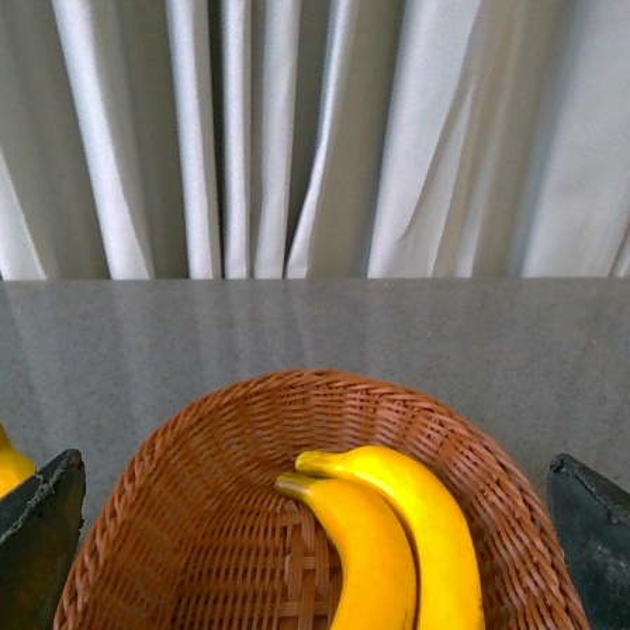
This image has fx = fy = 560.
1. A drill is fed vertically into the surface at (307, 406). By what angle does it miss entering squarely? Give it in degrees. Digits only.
66
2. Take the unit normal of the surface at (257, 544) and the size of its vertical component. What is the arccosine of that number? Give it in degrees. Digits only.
5
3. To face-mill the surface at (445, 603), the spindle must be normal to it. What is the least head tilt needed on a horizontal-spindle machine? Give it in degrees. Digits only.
76
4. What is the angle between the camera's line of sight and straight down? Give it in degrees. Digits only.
60
